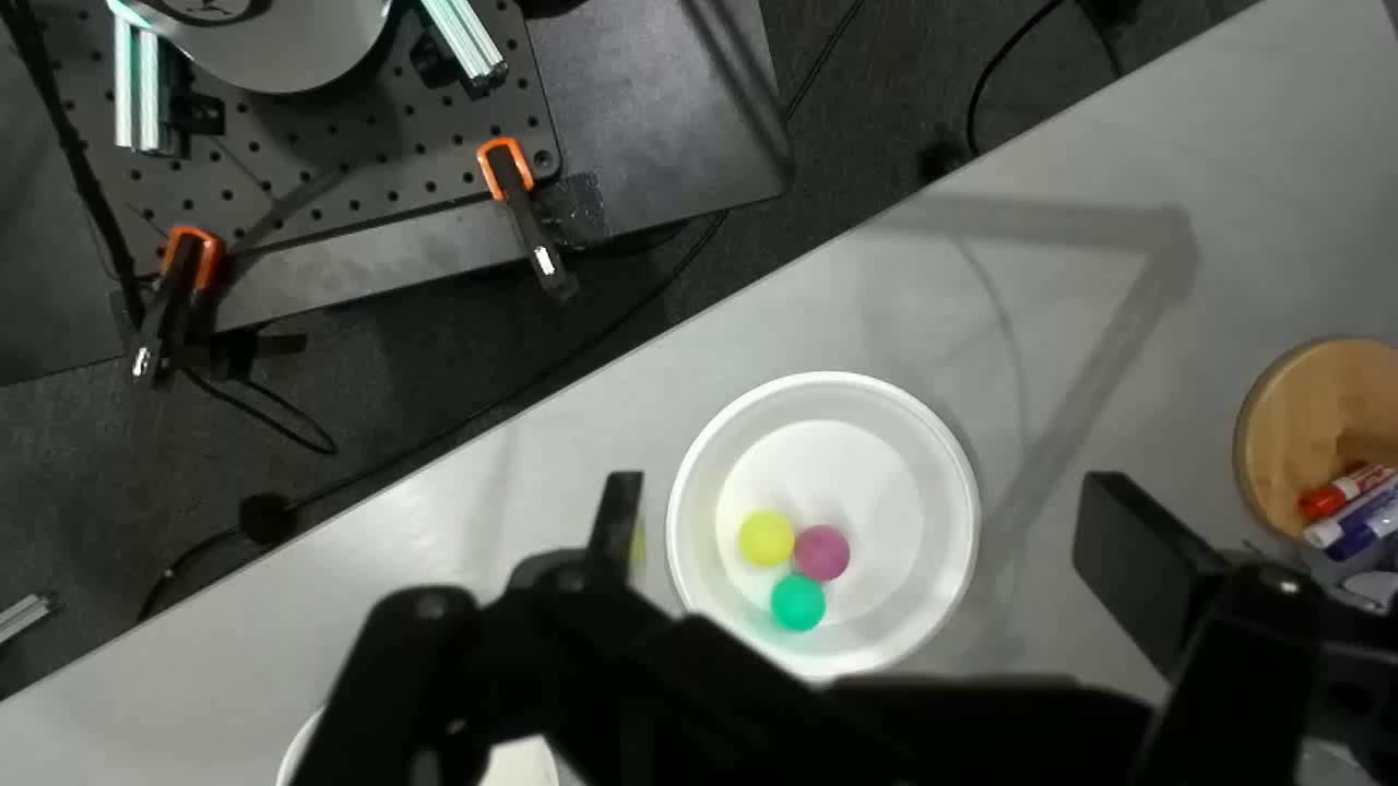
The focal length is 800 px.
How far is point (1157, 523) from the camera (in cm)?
13.3
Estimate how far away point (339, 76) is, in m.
0.505
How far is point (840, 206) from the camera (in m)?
1.360
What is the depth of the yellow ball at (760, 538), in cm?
55.7
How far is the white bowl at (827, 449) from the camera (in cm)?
58.2
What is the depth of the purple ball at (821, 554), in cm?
55.7
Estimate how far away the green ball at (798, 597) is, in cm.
54.3
